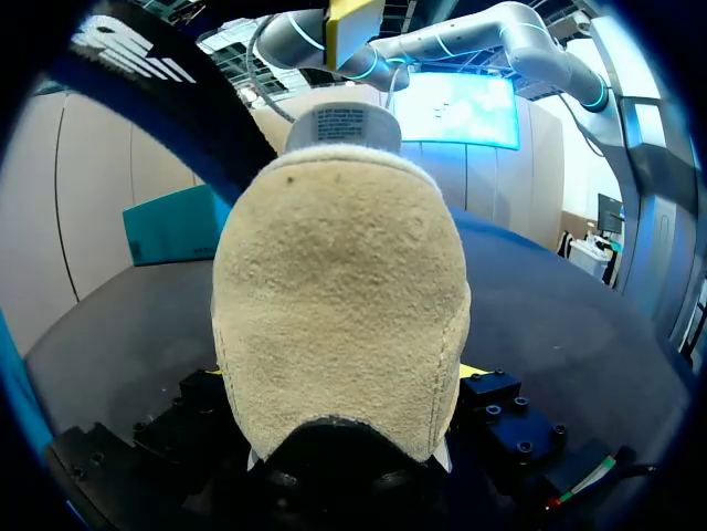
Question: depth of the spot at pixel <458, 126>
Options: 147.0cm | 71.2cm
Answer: 147.0cm

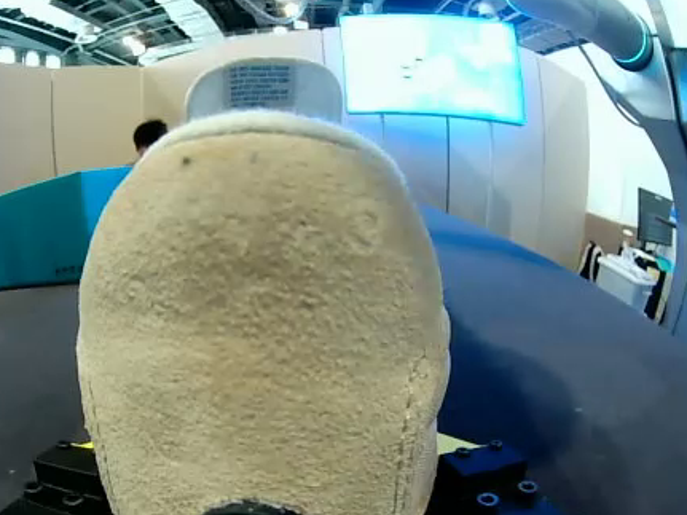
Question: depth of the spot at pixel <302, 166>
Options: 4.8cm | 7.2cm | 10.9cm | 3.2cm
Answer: 4.8cm

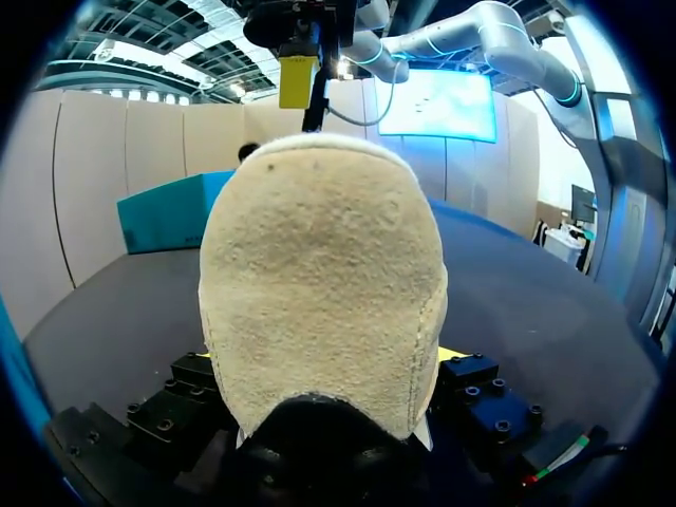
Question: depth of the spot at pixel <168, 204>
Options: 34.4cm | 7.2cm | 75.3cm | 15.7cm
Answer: 34.4cm

